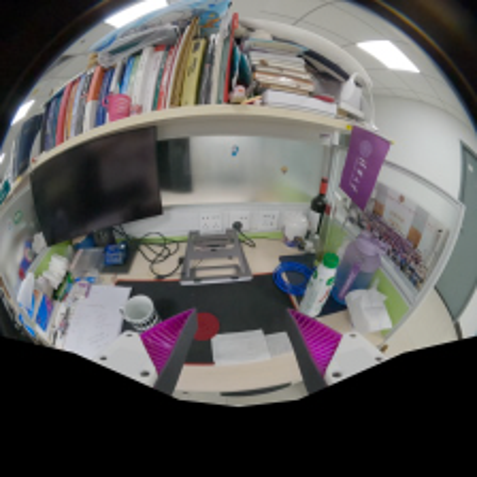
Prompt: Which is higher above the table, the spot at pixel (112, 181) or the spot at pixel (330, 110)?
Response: spot at pixel (330, 110)

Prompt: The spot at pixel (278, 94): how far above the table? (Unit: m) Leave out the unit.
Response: 0.561

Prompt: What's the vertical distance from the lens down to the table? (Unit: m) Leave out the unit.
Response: 0.441

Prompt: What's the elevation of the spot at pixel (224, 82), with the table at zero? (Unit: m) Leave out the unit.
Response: 0.589

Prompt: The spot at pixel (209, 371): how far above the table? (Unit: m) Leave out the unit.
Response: 0.000

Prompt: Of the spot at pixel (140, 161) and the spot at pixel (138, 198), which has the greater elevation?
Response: spot at pixel (140, 161)

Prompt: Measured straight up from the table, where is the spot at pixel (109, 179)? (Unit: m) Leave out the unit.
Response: 0.320

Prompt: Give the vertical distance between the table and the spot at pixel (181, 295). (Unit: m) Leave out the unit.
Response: 0.000

